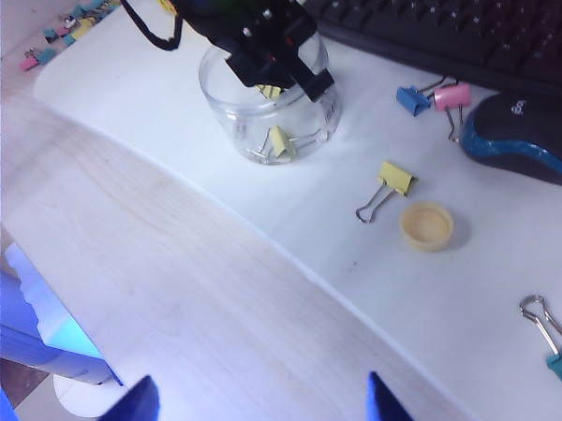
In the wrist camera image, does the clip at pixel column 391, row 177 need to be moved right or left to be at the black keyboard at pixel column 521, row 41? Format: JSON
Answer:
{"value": "right"}
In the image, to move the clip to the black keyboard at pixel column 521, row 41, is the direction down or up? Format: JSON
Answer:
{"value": "up"}
